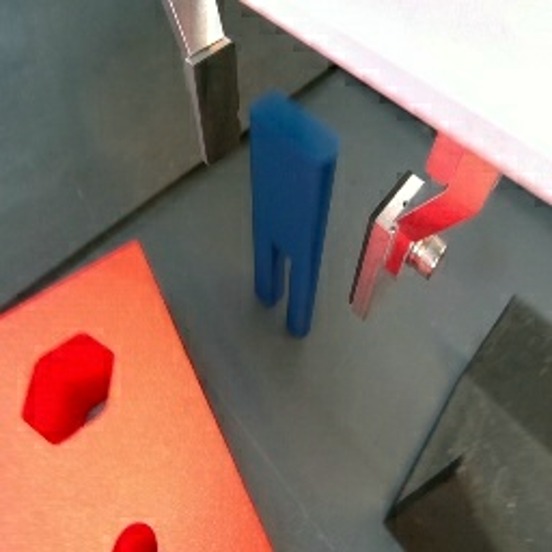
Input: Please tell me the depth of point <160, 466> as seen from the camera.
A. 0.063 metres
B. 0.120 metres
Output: B
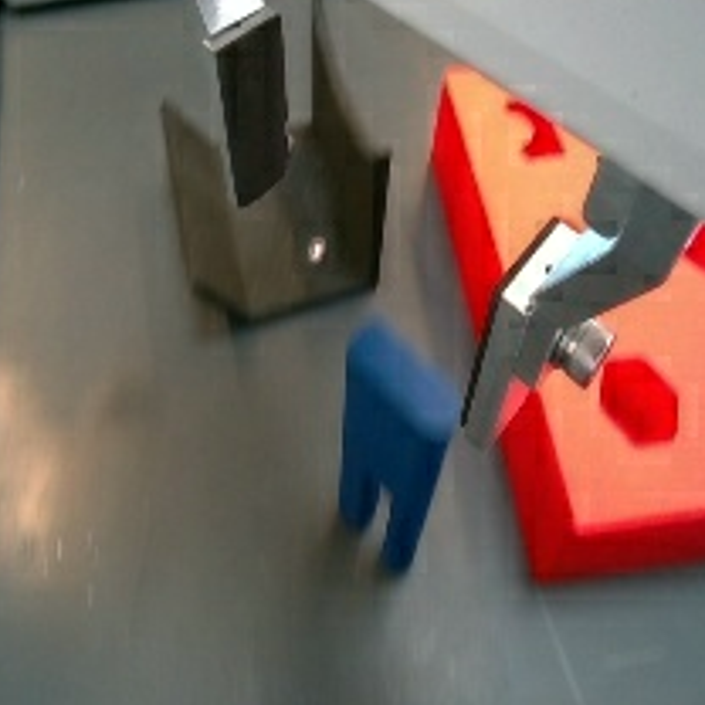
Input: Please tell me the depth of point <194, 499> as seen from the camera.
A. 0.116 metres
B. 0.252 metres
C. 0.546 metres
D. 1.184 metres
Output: B
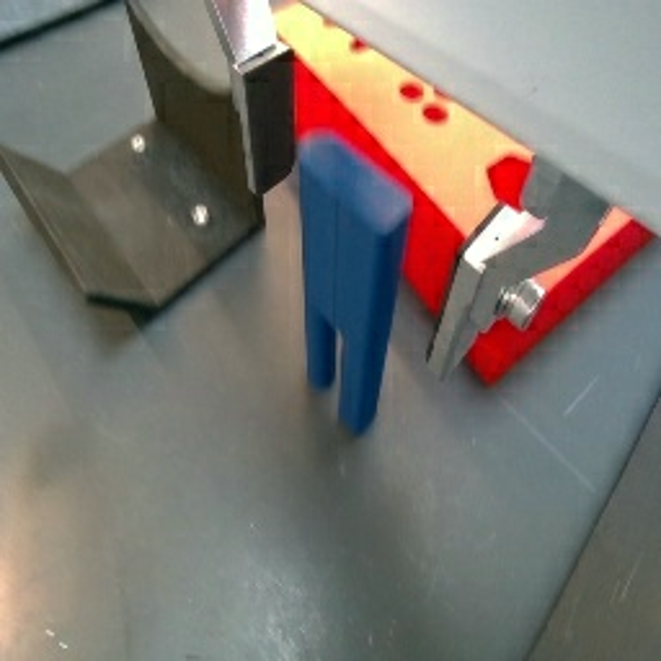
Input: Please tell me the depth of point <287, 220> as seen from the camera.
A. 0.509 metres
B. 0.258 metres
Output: B
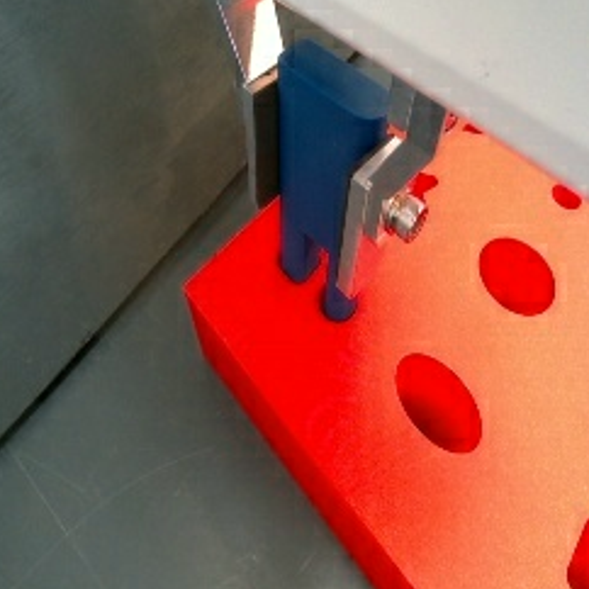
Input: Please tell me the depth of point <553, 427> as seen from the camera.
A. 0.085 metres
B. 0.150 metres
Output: B
